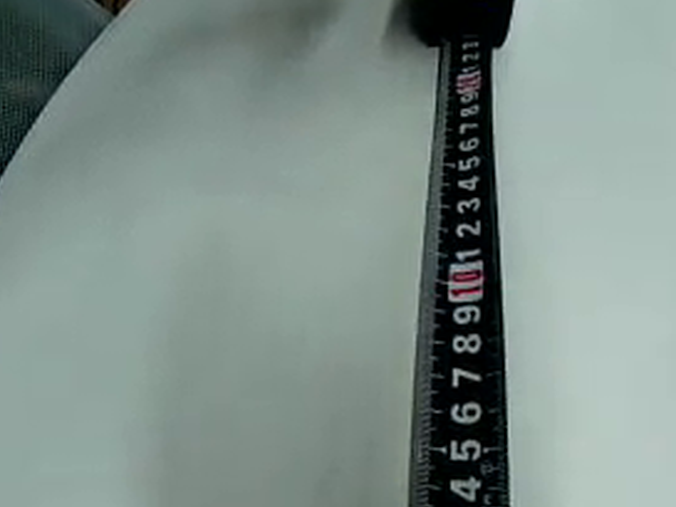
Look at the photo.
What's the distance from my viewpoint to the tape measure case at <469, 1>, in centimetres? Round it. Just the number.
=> 21
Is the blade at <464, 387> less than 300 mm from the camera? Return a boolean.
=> true
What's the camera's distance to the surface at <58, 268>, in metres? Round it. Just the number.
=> 0.22
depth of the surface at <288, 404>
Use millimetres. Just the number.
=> 153
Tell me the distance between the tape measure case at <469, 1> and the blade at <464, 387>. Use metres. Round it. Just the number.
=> 0.17
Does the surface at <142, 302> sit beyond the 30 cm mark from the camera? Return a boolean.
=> false
